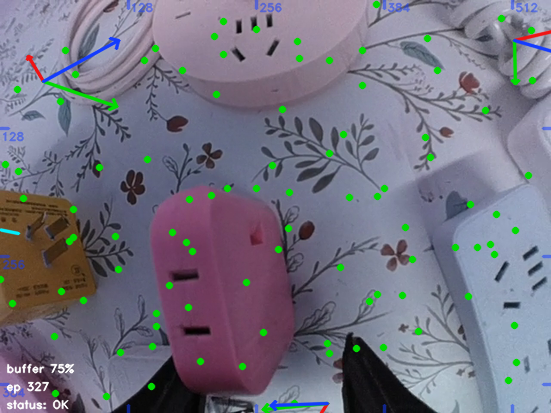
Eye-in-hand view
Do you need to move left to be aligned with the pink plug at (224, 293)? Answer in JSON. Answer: {"answer": true}
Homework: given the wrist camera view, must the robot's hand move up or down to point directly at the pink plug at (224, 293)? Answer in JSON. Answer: {"answer": "up"}
